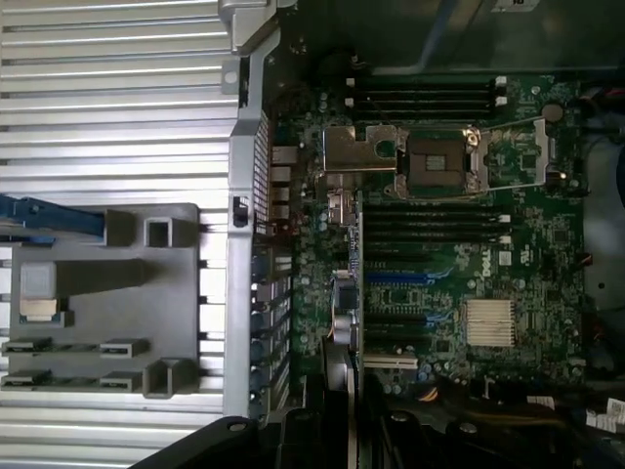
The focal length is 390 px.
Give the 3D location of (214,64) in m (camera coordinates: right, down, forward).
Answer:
(-0.111, -0.198, 0.434)

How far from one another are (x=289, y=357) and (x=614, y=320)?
0.32m

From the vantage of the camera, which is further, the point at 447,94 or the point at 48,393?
the point at 48,393

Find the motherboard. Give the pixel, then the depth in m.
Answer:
(468,243), 0.380 m

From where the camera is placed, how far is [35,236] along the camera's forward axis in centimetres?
41.8

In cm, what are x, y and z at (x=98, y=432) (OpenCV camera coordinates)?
(-23.8, 21.5, 42.3)

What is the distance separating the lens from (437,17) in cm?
30.1

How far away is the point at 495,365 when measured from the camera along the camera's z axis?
372mm

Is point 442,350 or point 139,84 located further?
point 139,84

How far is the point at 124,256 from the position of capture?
427 mm

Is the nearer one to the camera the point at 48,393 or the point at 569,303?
the point at 569,303

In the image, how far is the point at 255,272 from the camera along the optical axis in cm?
25.4

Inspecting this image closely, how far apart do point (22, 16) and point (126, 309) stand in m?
0.38

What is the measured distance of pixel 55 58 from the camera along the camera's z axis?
454 mm

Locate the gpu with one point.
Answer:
[341, 322]

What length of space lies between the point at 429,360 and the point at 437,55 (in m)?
0.29

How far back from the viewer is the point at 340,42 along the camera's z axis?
34.4 cm

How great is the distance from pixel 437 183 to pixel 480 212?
0.05 m

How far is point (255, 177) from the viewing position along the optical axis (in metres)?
0.25
